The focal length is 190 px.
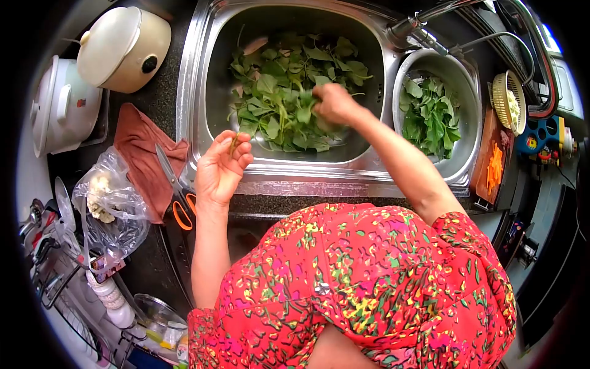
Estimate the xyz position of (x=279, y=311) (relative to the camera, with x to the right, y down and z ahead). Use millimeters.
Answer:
(-21, 105, 133)

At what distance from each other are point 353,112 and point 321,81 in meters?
0.164

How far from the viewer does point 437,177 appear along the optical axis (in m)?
0.241

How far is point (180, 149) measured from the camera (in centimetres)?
29.4

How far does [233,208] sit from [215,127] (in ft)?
0.696

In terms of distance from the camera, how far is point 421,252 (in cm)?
13.6

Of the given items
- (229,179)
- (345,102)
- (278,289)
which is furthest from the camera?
(345,102)

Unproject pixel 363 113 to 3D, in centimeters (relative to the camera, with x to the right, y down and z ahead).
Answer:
(10.3, -12.8, 30.4)

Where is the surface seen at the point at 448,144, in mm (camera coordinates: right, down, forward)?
(380, -110, 382)

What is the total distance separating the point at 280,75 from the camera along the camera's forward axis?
410mm

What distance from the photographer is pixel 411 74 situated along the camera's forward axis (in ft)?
1.251

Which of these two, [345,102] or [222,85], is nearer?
[345,102]

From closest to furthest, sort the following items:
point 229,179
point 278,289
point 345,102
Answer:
point 278,289
point 229,179
point 345,102

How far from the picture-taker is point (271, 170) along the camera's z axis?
0.350 metres

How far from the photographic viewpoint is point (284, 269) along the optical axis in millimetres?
160

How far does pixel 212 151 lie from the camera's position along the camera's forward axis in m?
0.239

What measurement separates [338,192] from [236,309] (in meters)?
0.286

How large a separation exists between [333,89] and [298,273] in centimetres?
30.4

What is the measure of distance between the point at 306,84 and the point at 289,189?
28.2 centimetres

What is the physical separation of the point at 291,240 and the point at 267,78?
39.4 cm

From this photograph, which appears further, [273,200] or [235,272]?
[273,200]

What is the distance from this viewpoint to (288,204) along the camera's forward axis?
1.198 ft
